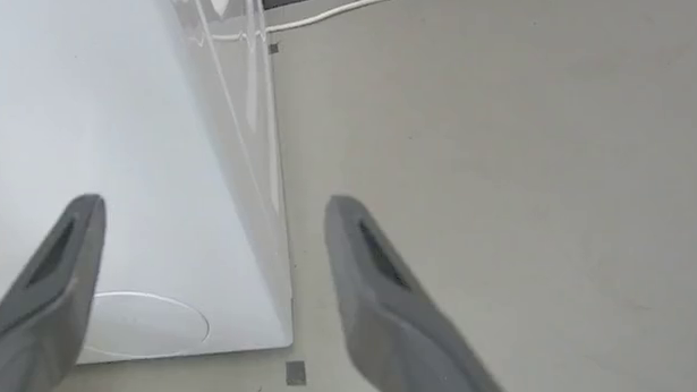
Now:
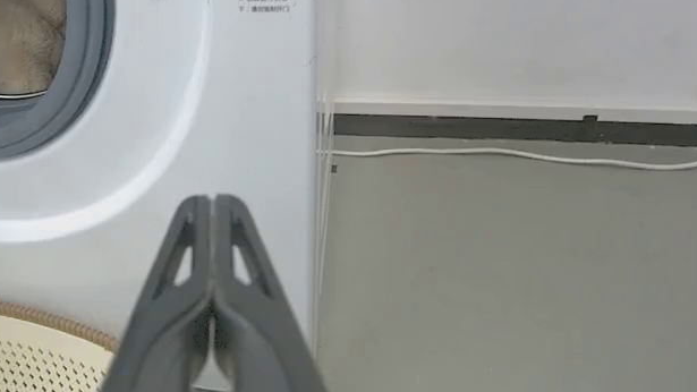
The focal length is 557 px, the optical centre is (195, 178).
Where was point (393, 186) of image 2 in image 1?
[347, 50]
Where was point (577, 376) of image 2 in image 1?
[616, 223]
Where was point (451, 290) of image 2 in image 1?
[440, 156]
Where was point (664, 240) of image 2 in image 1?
[682, 31]
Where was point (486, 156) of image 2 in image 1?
out of view
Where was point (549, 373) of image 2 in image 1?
[581, 228]
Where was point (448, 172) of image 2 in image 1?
[407, 18]
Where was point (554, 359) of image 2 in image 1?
[584, 209]
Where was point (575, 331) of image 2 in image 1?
[601, 168]
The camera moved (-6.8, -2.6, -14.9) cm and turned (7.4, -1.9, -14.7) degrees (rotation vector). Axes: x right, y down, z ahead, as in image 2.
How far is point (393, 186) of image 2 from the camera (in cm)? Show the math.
Same point in image 1: (347, 50)
Lens distortion: small
Without the rotation = (347, 50) rotated by (-7.4, 1.9, 14.7) degrees = (383, 167)
Disparity in y = 167 - 186 = -19 px
Pixels from centre = 167 - 178 = -11 px
Depth = (focal length * move down - pixels from centre * move ahead) / disparity = (557 * (-2.6) - (-11) * (-14.9)) / (-19) = (-1448.2 - 163.9) / (-19) = -1612.1 / (-19) = 84.8 cm
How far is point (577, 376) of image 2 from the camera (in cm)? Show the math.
Same point in image 1: (616, 223)
Lens distortion: too large to triangulate
Depth ≈ 58.3 cm
